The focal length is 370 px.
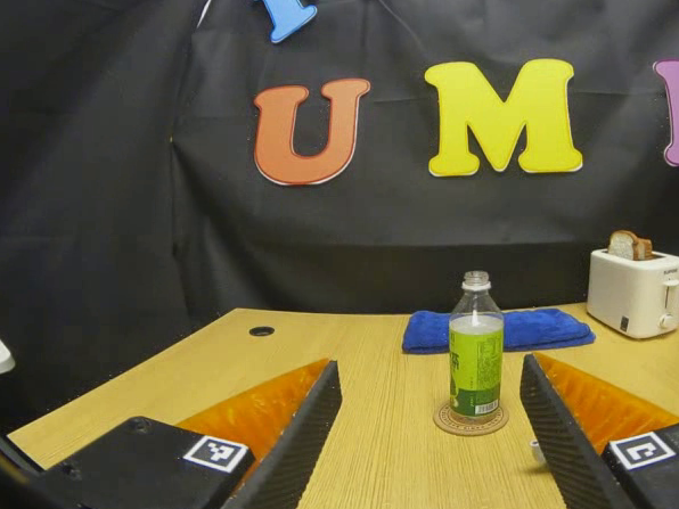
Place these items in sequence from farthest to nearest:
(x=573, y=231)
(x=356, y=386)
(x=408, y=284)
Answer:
1. (x=408, y=284)
2. (x=573, y=231)
3. (x=356, y=386)

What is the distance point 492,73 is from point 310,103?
431 millimetres

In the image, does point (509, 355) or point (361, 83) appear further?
point (361, 83)

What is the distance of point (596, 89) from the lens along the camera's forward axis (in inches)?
21.94

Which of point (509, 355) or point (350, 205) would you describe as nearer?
point (509, 355)

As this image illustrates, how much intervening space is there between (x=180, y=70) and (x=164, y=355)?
2.752 feet

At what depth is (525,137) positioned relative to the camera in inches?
24.96

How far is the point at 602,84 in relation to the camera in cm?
55.0

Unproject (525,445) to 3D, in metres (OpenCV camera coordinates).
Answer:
(0.171, 0.231, 0.290)

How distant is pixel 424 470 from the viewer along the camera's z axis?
0.934ft

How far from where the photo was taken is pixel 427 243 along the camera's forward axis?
731mm

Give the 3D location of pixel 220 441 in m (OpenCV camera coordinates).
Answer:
(-0.037, 0.061, 0.089)

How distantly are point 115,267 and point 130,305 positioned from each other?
0.108 m

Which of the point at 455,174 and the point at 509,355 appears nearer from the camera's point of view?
the point at 509,355

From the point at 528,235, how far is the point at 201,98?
2.967ft

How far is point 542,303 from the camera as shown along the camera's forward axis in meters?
0.695

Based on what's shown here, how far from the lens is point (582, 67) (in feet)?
1.836

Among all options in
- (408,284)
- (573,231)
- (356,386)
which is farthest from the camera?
(408,284)

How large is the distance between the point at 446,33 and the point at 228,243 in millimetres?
781

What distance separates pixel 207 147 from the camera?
2.834ft

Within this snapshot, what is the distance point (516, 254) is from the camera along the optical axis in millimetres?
678

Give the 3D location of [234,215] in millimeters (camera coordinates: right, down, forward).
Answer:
(-262, -100, 869)

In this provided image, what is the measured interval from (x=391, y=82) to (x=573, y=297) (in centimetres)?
69.3
